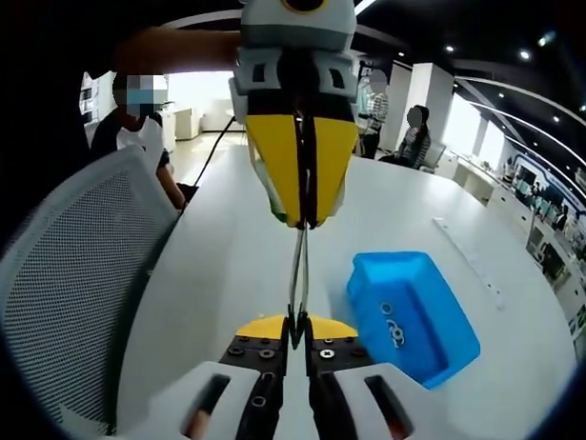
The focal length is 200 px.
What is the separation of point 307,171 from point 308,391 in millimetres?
181

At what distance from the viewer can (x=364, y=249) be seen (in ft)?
1.016

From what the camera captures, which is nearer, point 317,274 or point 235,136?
point 317,274

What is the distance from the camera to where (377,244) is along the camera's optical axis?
32.3cm

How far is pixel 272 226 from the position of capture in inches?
13.03

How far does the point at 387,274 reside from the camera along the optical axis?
24.1 cm

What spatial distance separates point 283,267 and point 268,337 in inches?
7.13

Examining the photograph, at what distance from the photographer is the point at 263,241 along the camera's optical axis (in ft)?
0.976

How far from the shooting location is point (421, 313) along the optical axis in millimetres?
205

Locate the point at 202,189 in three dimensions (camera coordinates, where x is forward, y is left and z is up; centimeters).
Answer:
(40.8, 19.9, 6.9)

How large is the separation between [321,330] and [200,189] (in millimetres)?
409

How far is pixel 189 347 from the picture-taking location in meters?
0.150

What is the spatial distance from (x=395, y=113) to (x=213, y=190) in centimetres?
458.2

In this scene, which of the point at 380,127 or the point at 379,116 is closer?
the point at 379,116

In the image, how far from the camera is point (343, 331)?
3.26 inches

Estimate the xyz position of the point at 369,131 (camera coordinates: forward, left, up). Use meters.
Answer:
(2.049, -0.869, 1.023)

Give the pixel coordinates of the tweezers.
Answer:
(299, 270)

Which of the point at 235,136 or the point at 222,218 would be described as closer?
the point at 222,218
